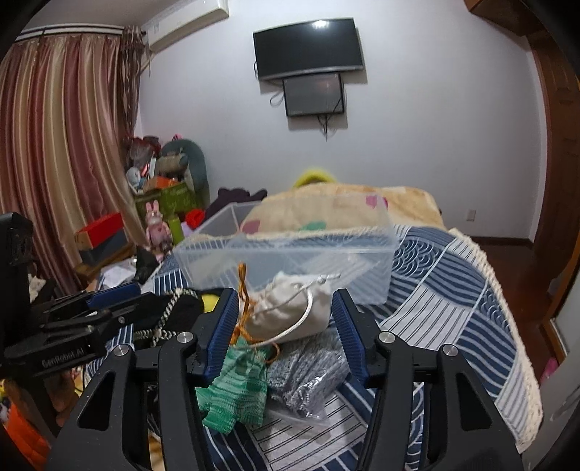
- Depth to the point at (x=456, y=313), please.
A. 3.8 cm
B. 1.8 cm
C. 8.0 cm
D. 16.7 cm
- D
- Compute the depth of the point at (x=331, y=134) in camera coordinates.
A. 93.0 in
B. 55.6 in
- B
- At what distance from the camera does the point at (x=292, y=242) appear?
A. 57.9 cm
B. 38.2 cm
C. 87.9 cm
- B
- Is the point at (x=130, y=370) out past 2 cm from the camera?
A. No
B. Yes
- B
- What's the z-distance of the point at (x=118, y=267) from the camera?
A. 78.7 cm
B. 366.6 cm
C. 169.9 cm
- A
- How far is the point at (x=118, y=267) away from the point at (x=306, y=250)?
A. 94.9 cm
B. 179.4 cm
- A
